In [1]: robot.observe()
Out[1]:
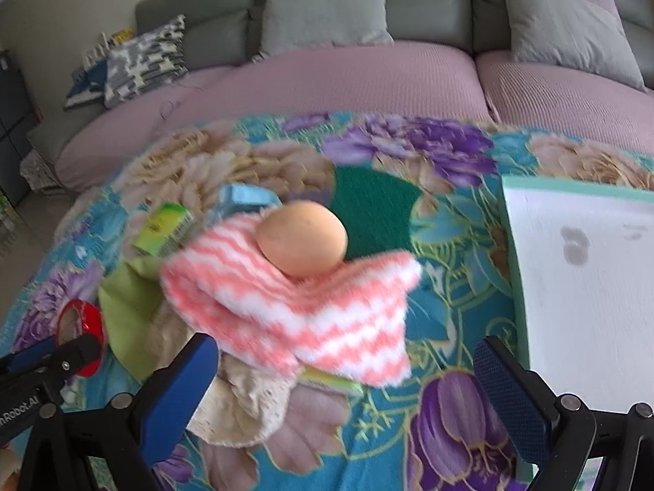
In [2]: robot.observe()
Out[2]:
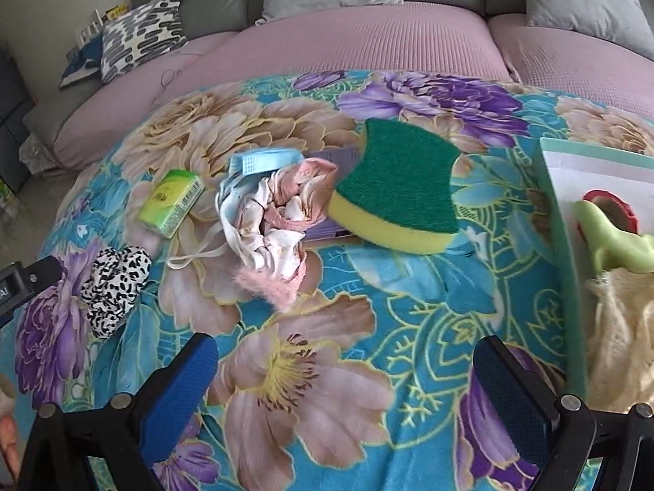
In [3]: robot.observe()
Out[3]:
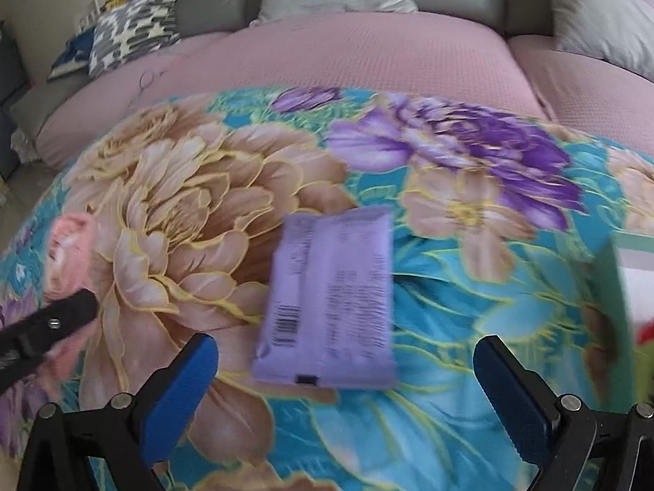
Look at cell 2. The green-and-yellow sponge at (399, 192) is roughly 7 centimeters across.
